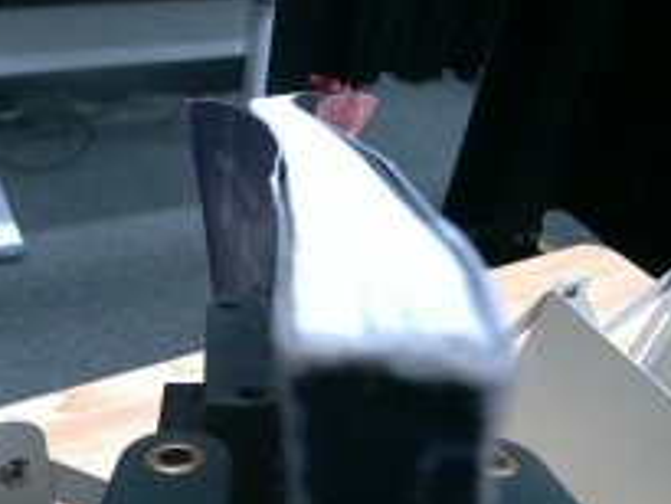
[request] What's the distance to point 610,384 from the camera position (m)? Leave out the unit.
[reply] 0.287
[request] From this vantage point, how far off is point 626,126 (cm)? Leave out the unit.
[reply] 139.5
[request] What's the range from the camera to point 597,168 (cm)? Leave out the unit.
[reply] 147.5
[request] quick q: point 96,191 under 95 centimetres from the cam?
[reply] Nope
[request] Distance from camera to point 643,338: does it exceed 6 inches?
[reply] Yep
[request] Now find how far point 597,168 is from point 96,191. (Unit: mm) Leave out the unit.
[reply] 1104
